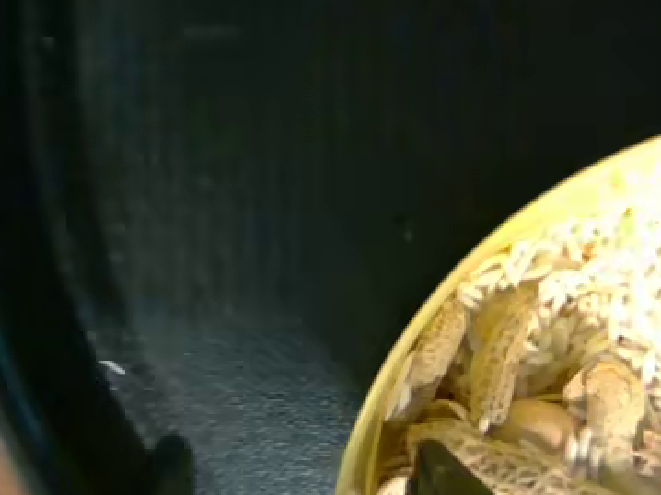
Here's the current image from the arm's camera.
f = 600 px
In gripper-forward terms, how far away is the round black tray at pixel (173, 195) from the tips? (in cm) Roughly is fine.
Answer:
5
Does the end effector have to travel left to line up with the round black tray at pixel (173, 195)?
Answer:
yes
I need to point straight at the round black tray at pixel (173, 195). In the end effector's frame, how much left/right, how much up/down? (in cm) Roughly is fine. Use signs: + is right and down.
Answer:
-3, -3
